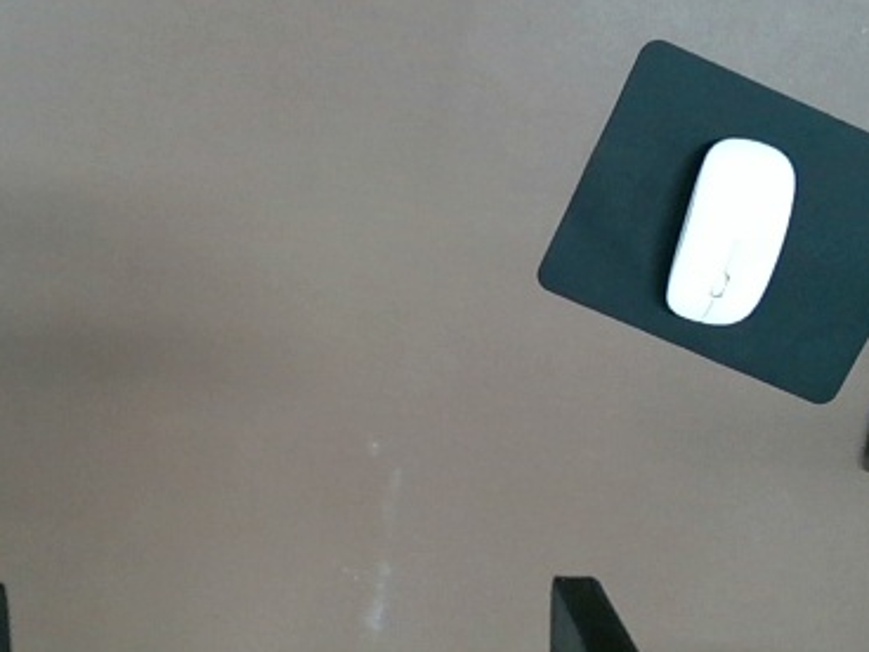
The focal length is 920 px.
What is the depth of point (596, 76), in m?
0.539
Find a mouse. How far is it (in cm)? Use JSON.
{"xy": [730, 227], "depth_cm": 53.0}
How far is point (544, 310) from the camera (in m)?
0.568
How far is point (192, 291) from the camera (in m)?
0.571
